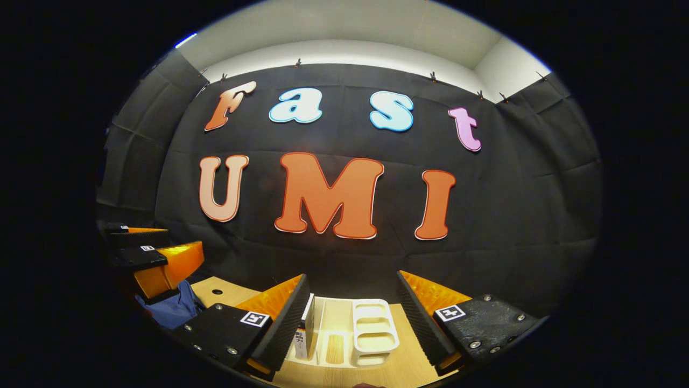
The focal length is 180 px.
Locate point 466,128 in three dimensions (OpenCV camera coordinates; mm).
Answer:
(531, -349, 570)

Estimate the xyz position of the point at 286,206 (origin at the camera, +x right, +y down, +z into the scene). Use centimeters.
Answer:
(-20.2, 3.3, 55.4)

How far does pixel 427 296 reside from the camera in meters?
0.089

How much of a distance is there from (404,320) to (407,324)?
0.029m

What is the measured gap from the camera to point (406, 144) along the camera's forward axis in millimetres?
555

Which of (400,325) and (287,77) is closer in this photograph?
(400,325)

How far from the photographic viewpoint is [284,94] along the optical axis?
0.582 metres

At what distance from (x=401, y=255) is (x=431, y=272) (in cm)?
17.1

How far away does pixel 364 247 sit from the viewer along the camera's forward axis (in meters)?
0.557

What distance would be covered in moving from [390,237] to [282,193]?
39.9cm

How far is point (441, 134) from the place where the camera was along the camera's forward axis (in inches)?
22.15

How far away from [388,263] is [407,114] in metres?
0.633

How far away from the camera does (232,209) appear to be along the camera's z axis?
558mm

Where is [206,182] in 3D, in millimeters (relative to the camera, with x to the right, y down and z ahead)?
(-595, -73, 557)

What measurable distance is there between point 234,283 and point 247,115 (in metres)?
0.871

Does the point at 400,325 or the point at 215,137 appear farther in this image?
the point at 215,137

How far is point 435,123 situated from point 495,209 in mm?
499

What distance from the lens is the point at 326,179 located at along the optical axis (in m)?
0.548

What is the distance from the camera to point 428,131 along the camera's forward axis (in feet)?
1.843

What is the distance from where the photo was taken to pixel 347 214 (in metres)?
0.545
